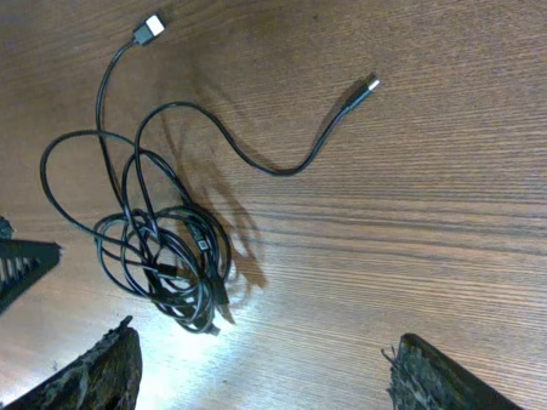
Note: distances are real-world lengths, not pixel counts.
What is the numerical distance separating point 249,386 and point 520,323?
0.736 feet

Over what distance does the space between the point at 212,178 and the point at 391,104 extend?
15.1 cm

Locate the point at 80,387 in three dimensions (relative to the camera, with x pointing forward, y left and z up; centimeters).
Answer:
(6.6, 3.3, -3.1)

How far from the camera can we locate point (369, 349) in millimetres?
277

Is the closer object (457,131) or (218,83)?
(457,131)

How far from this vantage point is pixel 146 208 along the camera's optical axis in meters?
0.369

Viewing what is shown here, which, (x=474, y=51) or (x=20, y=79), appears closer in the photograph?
(x=474, y=51)

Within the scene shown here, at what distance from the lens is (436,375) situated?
0.072 m

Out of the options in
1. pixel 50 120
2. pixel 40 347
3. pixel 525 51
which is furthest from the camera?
pixel 40 347

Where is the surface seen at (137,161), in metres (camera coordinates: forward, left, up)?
(0.351, 0.121, 0.038)

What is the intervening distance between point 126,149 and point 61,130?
103 millimetres

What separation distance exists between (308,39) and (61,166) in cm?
31.3

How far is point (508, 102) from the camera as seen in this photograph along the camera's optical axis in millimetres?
206

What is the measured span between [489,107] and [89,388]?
222 millimetres

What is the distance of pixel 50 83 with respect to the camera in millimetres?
407

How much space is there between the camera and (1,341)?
60.3 centimetres

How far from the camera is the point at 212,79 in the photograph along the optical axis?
0.983 feet

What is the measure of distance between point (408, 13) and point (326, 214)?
13.1cm

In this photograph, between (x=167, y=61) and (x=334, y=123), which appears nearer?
(x=334, y=123)

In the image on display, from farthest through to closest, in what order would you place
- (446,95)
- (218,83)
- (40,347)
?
(40,347), (218,83), (446,95)

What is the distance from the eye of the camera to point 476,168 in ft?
0.721

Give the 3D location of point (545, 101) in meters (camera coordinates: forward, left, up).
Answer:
(0.197, -0.137, 0.052)

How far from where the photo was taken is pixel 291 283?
11.80 inches
